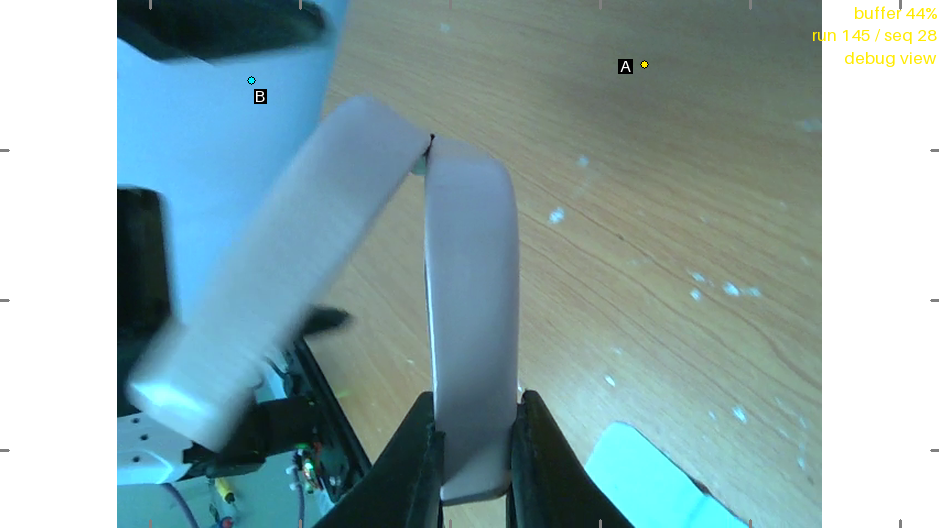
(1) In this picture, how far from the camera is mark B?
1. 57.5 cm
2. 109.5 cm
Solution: 1
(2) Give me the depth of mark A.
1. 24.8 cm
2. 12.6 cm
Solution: 1
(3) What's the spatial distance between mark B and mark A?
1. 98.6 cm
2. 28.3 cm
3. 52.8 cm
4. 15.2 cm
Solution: 3
